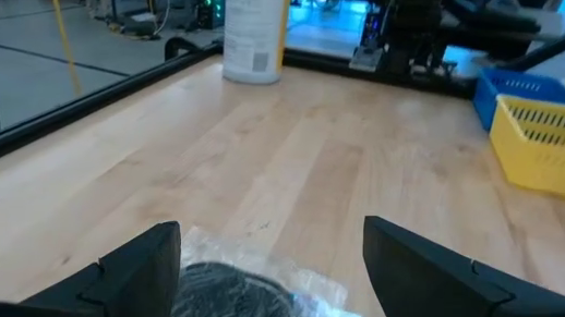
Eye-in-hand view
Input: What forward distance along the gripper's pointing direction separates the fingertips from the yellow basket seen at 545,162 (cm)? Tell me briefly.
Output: Close to 23.4 cm.
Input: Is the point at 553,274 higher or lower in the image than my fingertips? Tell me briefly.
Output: In the image, the point at 553,274 appears lower than the fingertips.
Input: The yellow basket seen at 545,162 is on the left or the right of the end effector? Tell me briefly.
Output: Looks like right.
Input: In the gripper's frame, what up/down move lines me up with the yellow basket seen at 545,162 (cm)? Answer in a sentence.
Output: The gripper should go 6.0 cm down.
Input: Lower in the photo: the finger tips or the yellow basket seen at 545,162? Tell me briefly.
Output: The finger tips are lower in the photo.
